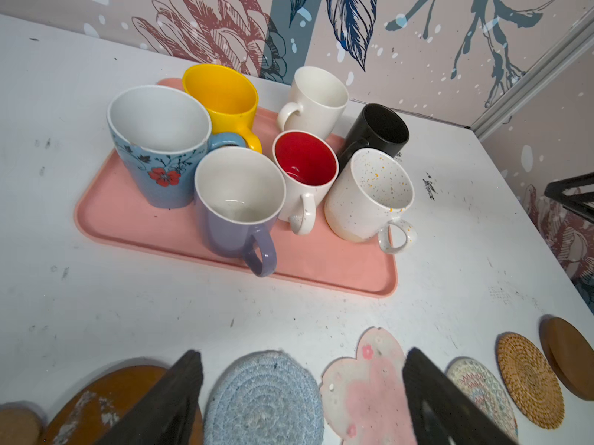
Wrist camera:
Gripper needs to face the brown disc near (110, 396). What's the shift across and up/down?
You'd go 14.7cm to the left and 11.7cm down.

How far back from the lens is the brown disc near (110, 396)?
Depth: 19.5cm.

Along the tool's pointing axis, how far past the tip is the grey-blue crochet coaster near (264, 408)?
The grey-blue crochet coaster near (264, 408) is 7.0cm ahead.

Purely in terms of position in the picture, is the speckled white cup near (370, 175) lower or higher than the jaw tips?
The speckled white cup near (370, 175) is higher in the picture.

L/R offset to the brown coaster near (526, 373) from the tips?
Approximately 32.0cm to the right.

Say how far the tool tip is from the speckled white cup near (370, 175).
It measures 29.7cm.

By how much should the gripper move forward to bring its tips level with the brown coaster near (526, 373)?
15.7cm in the pointing direction.

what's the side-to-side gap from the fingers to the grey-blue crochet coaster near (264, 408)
My estimate is 3.2cm to the left.

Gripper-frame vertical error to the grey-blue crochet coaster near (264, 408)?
A correction of 16.0cm down.

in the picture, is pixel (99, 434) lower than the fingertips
Yes.

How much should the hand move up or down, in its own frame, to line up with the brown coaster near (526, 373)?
Go 25.4cm down.

